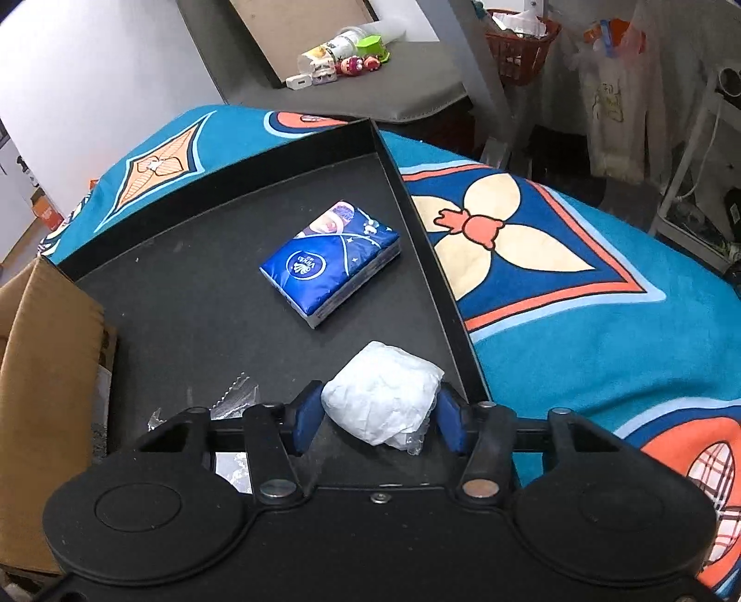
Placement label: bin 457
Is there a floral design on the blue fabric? Yes, the blue fabric bears a floral design.
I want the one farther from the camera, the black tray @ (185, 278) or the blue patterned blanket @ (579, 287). The black tray
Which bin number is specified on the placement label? The placement label specifies bin 457.
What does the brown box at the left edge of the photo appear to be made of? Brown cardboard.
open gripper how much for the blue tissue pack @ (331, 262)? 68 mm
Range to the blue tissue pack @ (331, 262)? 185 mm
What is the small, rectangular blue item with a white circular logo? It is a packet of tissues.
